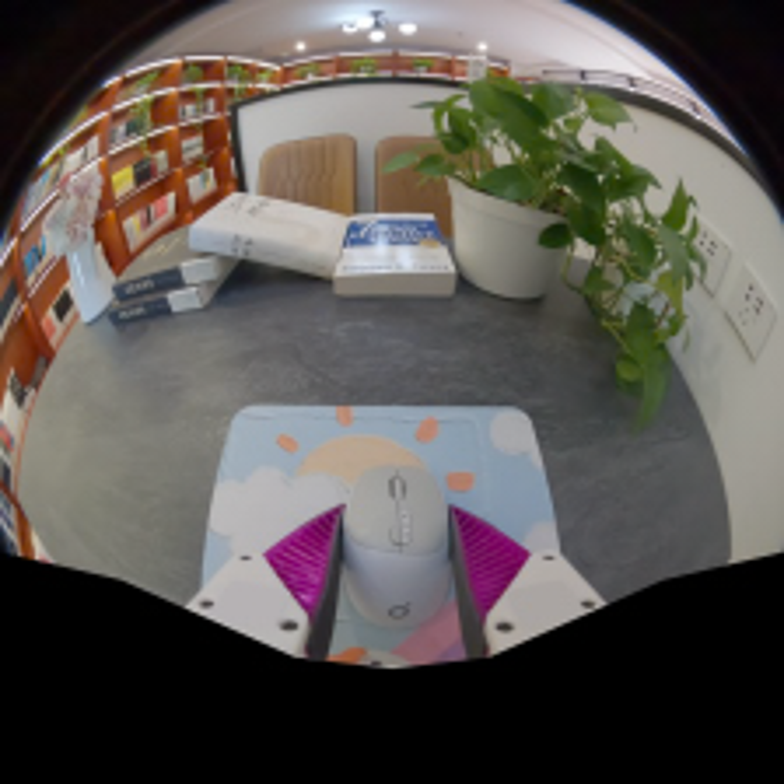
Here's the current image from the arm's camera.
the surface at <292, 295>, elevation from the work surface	0.0 cm
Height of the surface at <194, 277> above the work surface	4.4 cm
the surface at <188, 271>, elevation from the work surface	5.4 cm
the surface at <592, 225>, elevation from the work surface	14.2 cm
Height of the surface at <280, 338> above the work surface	0.0 cm
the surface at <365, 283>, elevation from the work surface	1.9 cm
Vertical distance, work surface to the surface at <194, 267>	5.6 cm
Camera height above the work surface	20.6 cm
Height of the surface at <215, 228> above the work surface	9.9 cm
